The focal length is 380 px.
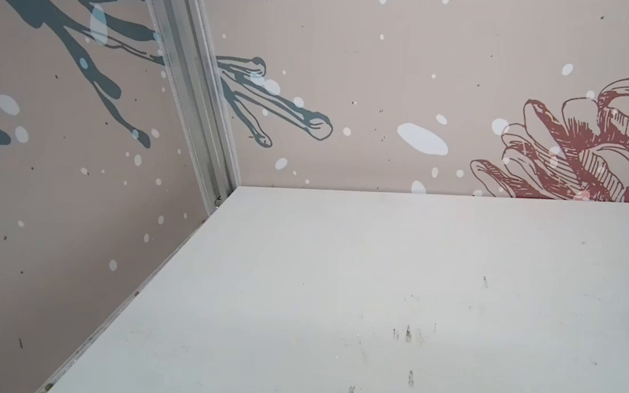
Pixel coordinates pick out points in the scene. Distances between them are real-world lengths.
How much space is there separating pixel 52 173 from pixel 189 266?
0.421ft

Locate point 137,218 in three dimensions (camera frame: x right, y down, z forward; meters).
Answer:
(-0.185, 0.025, 0.439)

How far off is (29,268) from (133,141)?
15.4 cm

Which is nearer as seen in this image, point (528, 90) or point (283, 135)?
point (528, 90)

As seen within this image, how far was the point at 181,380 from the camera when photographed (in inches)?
10.33

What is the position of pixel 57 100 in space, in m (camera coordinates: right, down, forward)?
(-0.210, -0.071, 0.361)

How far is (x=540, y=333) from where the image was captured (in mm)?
250

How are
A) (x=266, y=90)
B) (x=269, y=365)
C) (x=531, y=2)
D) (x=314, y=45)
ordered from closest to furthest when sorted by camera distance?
(x=269, y=365) < (x=531, y=2) < (x=314, y=45) < (x=266, y=90)

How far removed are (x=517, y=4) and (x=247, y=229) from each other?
1.162 feet

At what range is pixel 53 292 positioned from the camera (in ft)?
1.146

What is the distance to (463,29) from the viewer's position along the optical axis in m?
0.414

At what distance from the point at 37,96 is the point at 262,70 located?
0.227 metres

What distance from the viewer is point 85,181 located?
38.3 centimetres

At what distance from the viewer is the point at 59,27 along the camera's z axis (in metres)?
0.365

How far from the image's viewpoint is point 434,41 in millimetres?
427

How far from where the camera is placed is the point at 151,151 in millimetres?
461

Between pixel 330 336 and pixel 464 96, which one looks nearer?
pixel 330 336

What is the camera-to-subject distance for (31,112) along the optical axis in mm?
341

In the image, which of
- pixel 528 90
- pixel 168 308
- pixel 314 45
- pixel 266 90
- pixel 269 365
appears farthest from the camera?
pixel 266 90

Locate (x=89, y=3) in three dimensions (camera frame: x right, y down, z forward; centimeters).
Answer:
(-19.6, -15.7, 39.2)

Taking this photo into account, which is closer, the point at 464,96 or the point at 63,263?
the point at 63,263

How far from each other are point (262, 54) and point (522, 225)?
0.345 meters

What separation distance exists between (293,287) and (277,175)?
23.5 centimetres
